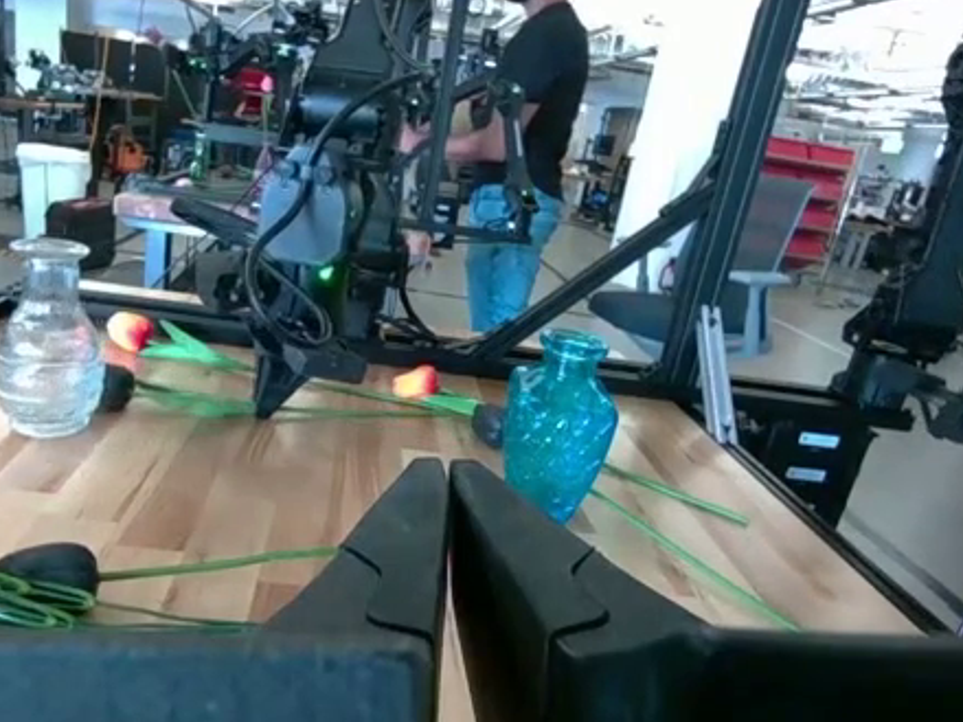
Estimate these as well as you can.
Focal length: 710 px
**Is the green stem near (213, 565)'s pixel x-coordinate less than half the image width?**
Yes.

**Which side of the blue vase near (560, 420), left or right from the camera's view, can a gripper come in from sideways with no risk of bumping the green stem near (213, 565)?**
Right.

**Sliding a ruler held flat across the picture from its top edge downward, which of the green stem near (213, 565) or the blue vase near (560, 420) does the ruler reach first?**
The blue vase.

